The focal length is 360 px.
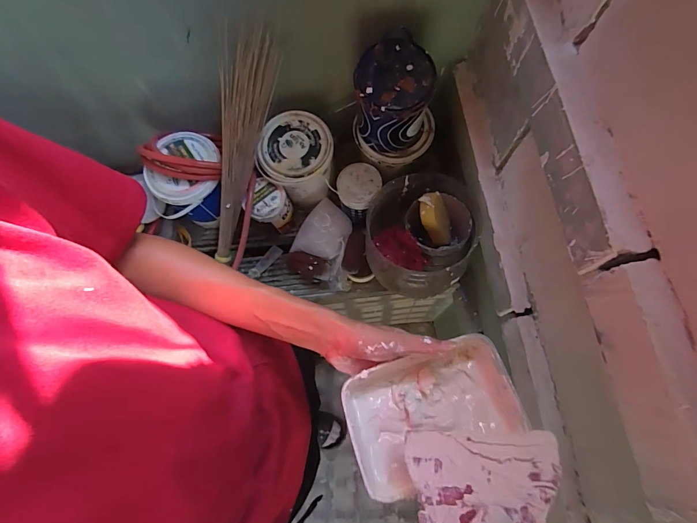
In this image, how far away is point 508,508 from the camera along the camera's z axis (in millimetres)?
276

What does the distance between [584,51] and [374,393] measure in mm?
490

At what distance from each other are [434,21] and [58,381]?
877 millimetres

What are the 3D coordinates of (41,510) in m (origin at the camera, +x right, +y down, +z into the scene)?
(-0.145, 0.118, 0.171)

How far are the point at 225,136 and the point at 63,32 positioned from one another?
1.095 feet

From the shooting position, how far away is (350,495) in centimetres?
125.0

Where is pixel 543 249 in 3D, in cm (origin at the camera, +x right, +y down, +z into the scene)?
(33.6, -2.0, 62.1)

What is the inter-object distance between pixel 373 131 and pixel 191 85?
426mm

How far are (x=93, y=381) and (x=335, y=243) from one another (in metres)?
0.713

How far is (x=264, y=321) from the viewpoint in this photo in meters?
0.389

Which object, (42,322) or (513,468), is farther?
(513,468)

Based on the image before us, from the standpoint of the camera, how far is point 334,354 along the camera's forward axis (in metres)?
0.387

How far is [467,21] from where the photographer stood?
0.735 metres

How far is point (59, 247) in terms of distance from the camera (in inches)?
8.22

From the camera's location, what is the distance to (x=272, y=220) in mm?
870

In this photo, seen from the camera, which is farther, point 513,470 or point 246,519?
point 246,519

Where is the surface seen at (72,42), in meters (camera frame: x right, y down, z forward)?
(-0.532, -0.422, 0.696)

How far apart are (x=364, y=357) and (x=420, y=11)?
743mm

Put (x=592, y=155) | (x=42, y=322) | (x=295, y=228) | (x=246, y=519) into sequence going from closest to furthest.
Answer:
(x=42, y=322) < (x=246, y=519) < (x=592, y=155) < (x=295, y=228)

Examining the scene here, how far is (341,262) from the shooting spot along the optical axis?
0.904 meters

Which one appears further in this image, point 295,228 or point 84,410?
point 295,228

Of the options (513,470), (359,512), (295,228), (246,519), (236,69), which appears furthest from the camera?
(359,512)

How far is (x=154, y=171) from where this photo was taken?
828 mm
